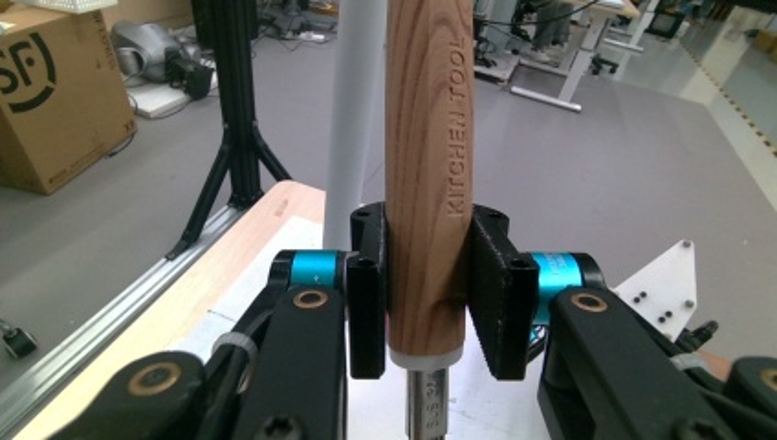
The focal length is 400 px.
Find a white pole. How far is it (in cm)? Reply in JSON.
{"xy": [354, 123], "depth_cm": 17.5}
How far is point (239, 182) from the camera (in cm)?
140.2
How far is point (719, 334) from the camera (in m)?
1.34
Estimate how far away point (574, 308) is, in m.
0.07
